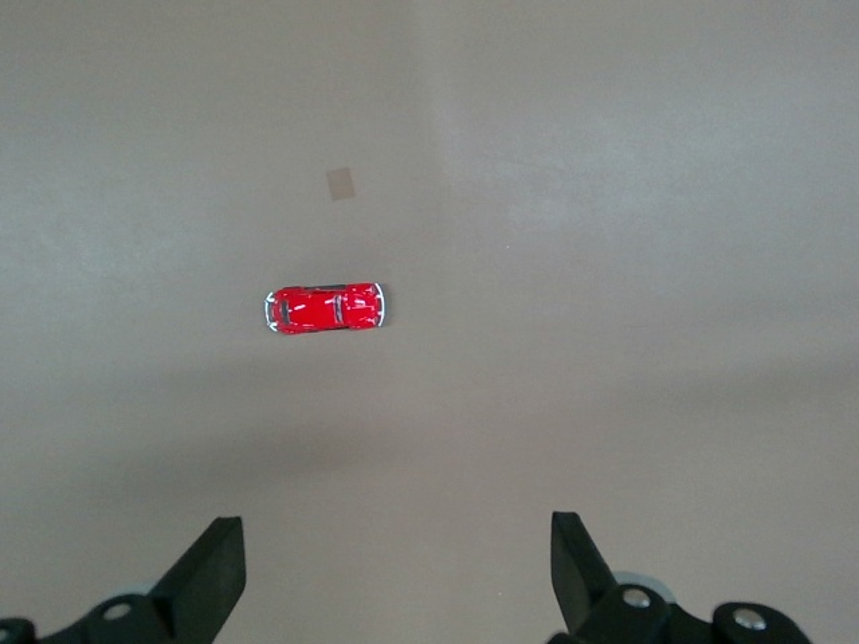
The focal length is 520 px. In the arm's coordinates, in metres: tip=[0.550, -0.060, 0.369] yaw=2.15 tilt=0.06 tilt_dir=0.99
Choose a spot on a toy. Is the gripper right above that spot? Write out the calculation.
Toy: pixel (324, 307)
Going straight down, the gripper lands at: (415, 338)
Error right in the picture ≈ -0.088 m
Error up in the picture ≈ 0.036 m
Picture right, in the arm's axes = (cos(yaw), sin(yaw)) = (cos(2.15), sin(2.15)) = (-0.547, 0.837)
Picture up, in the arm's axes = (-sin(yaw), cos(yaw)) = (-0.837, -0.547)
Move = error right * picture right + error up * picture up = -0.088 * (-0.547, 0.837) + 0.036 * (-0.837, -0.547) = (0.018, -0.093) m
New position = tip + move = (0.550, -0.060) + (0.018, -0.093) = (0.568, -0.153) m
Length of the move = sqrt(0.018^2 + (-0.093)^2) = 0.095 m
Lined up (within 0.02 m)? 0.095 >= 0.02, so no
